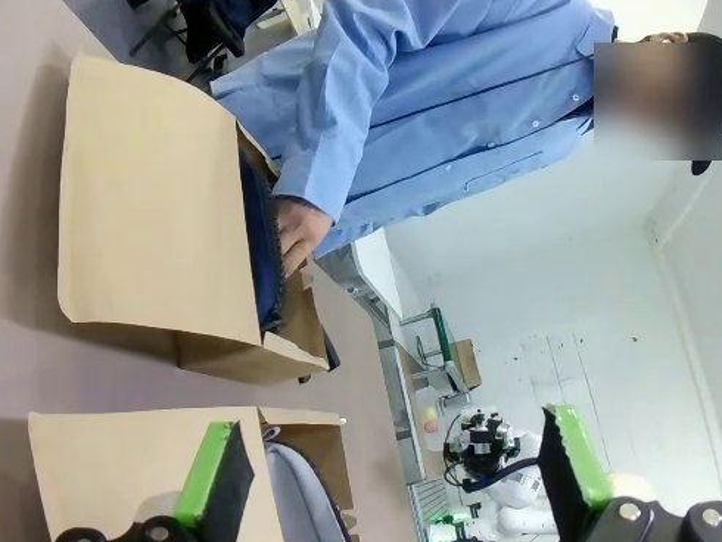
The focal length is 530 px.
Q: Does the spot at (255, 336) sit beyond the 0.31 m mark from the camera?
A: yes
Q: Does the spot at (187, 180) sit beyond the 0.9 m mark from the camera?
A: no
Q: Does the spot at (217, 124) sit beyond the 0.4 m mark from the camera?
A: yes
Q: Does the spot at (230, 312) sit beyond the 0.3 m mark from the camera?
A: yes
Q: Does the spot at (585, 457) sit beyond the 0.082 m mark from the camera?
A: yes
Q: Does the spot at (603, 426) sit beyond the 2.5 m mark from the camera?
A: yes
